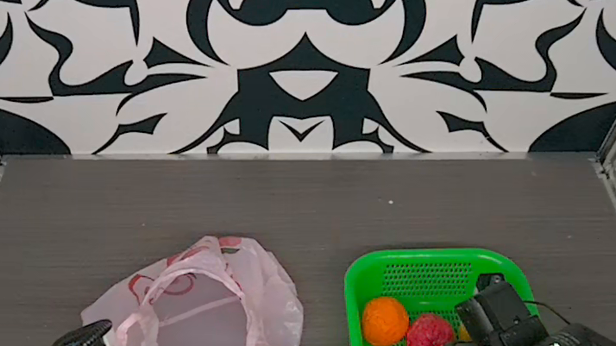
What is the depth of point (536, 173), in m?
1.232
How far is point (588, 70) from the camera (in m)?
1.160
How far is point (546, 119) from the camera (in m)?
1.227
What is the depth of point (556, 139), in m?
1.252
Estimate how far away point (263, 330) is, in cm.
96.5
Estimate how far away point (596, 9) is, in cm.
106.2
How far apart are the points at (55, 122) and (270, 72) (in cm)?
42.0
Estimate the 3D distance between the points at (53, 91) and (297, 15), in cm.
45.9
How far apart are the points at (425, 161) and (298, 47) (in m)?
0.352
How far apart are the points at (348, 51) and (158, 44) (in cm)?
32.3
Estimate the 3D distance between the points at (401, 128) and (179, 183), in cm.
44.2
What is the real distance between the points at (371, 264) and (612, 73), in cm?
59.0
